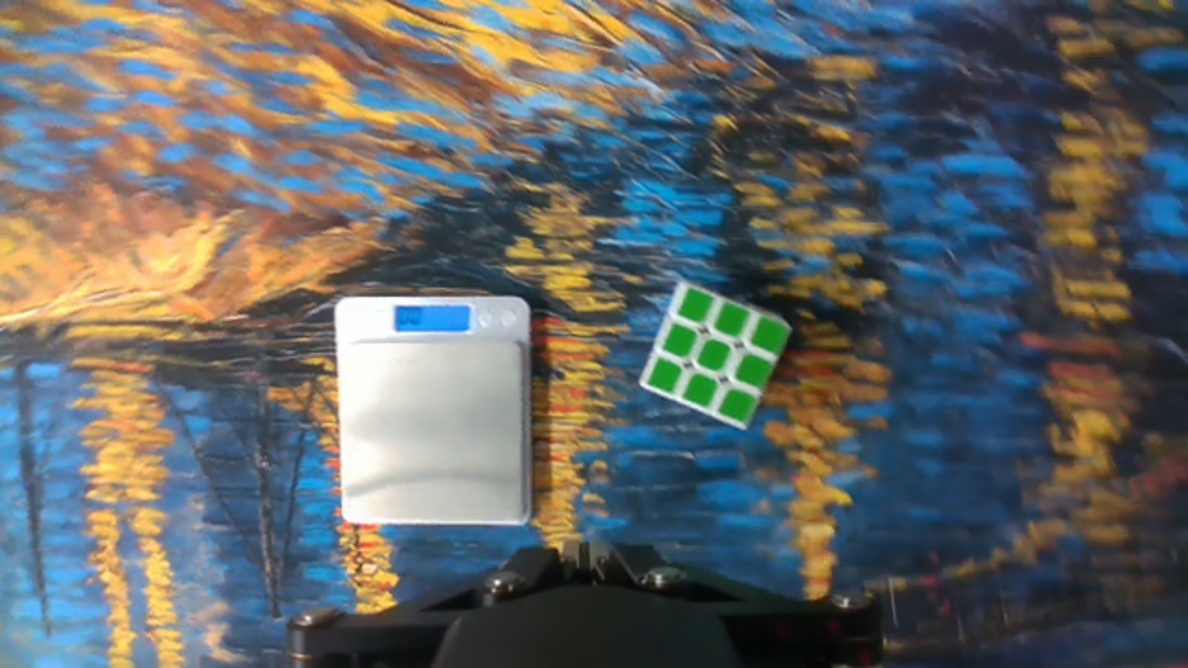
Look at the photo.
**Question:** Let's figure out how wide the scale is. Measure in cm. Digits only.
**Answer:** 10.3

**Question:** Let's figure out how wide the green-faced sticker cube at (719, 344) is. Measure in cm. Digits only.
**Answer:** 5.7

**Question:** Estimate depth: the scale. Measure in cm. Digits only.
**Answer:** 44.7

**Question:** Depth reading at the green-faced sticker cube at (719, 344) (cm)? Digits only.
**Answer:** 39.9

